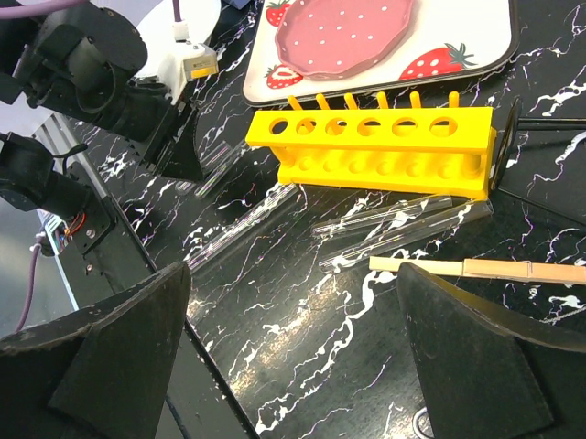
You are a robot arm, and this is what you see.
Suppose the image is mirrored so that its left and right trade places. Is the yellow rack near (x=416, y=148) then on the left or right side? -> Left
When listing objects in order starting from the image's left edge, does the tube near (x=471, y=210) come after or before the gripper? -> After
